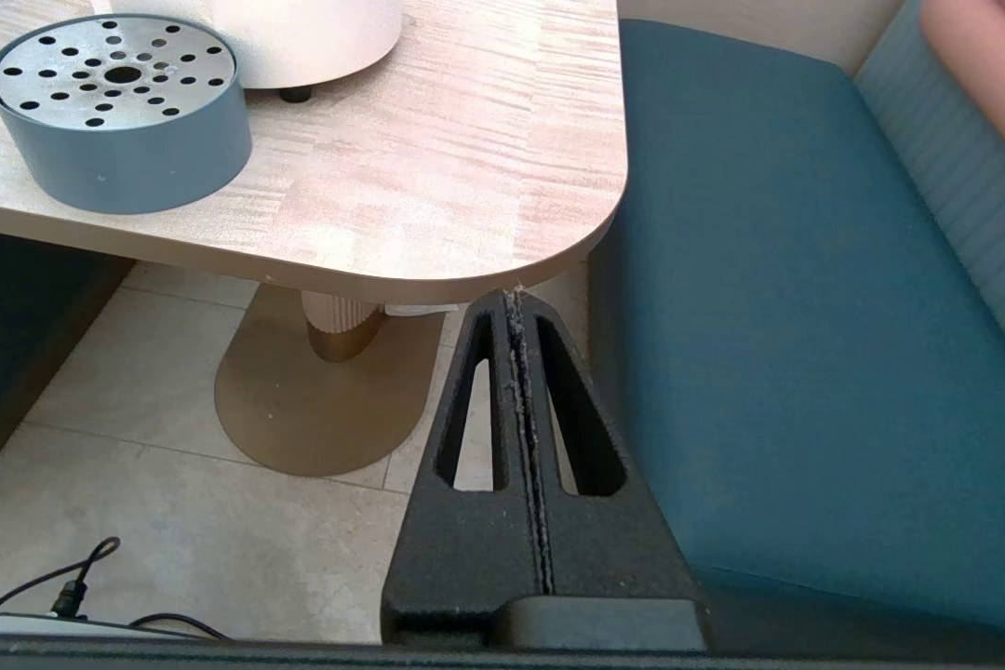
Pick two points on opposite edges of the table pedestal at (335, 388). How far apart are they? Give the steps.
Real span: about 39.5 cm
Opposite edges: (218, 369), (424, 403)
Span in the image = sqrt((424 - 218)^2 + (403 - 369)^2) = 209 px
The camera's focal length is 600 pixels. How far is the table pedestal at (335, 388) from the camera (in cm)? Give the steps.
Depth = focal length * real span / span in the image = 600 * 39.5 / 209 = 113.4 cm
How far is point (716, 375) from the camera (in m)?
0.658
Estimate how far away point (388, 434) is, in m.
1.075
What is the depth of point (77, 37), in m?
0.326
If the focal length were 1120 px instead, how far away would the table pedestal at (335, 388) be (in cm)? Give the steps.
Depth = focal length * real span / span in the image = 1120 * 39.5 / 209 = 211.7 cm
